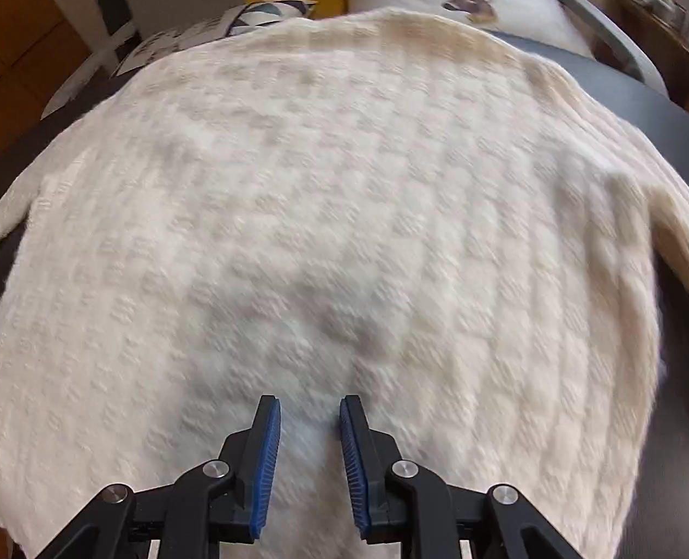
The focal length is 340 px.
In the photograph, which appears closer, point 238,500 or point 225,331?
point 238,500

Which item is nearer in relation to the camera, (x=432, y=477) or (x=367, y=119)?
(x=432, y=477)

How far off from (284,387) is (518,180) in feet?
0.53

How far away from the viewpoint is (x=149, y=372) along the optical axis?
135mm

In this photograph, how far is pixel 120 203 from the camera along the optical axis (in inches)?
7.30

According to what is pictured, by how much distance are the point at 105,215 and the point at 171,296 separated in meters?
0.10

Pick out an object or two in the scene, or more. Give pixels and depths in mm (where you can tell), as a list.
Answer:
- cream knitted sweater (316,219): 160 mm
- patterned cushion (229,23)
- dark desk (687,143)

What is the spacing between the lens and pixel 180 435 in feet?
0.40

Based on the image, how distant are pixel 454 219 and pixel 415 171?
0.117 feet

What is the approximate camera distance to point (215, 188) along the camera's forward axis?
17.7cm

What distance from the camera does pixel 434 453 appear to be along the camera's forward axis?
11.2cm

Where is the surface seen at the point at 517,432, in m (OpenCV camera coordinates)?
(0.070, 0.058, 0.112)

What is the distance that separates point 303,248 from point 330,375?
0.06 metres

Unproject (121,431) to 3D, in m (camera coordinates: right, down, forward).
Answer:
(-0.106, 0.071, 0.123)

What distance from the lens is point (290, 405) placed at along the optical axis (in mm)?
125

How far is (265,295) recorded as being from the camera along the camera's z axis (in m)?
0.14

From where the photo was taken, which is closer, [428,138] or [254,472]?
[254,472]

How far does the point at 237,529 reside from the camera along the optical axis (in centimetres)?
5.8
